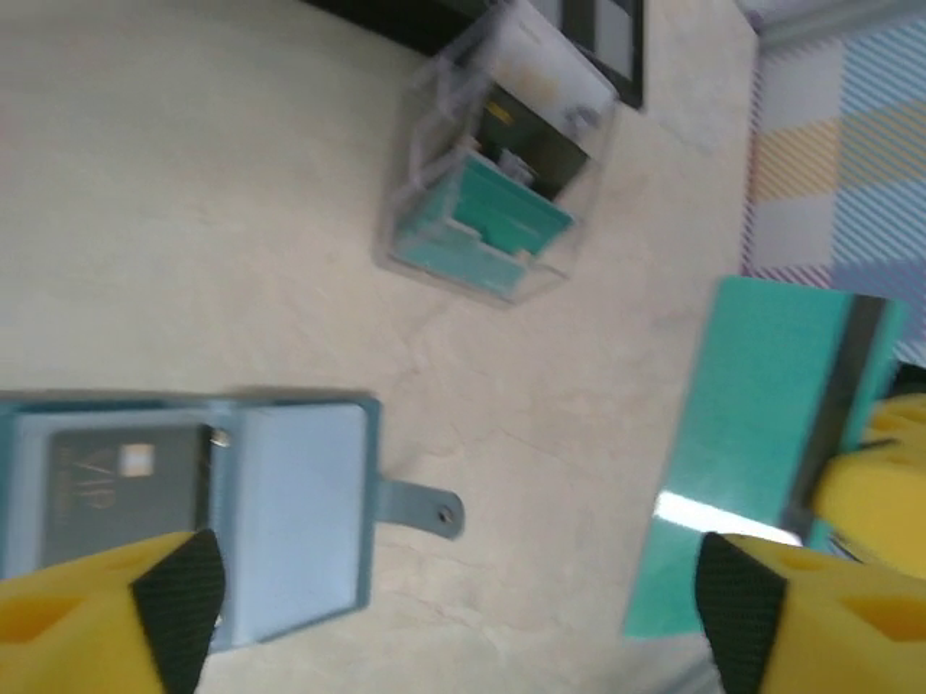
Would the part of the holder seen at <290, 506> be in the half of this photo touching the neighbouring image if the neighbour went on the right? -> no
Going by the picture, should the dark card seen at <123, 485> be shifted left or right to make it less off-centre? -> right
Suppose the holder seen at <290, 506> gets flicked horizontally so it leaves the picture as soon as possible. Does it go left or right? -> left
